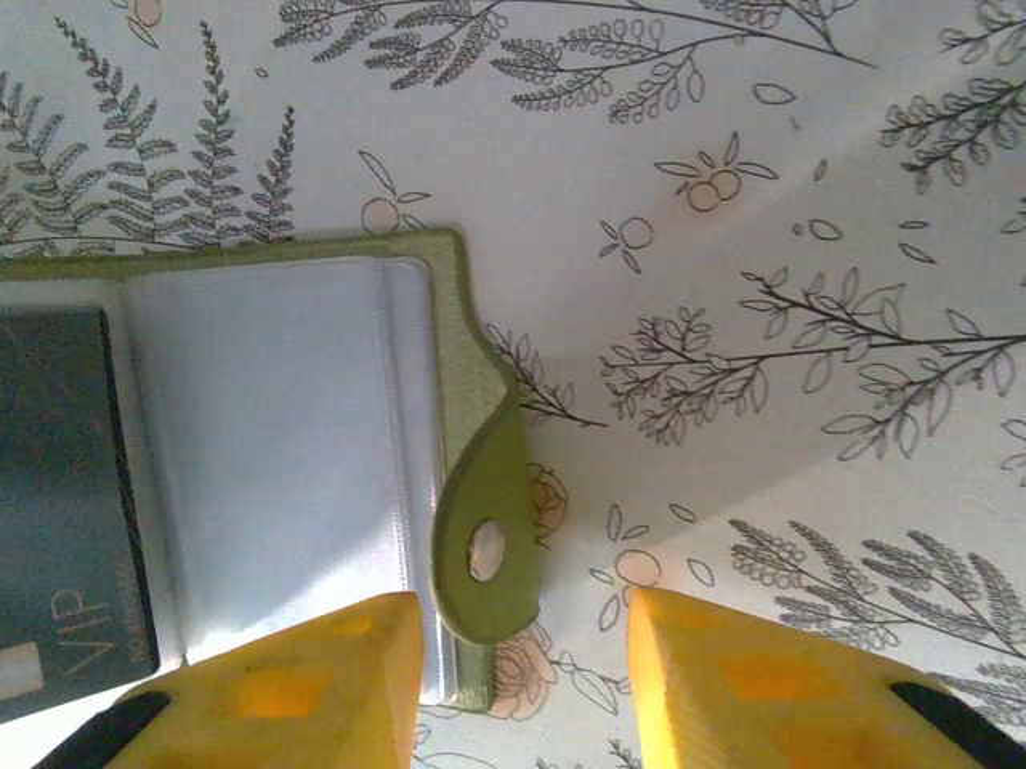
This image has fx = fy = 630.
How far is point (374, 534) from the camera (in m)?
0.13
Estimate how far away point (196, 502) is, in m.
0.14
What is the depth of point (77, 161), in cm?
15.1
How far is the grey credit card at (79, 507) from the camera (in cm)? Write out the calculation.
Actual size ~ 8.5 cm
Edges: (79, 308), (79, 697)
Size in the image = 697 - 308 = 389 px
Depth = focal length * actual size / size in the image = 630 * 8.5 / 389 = 13.8 cm
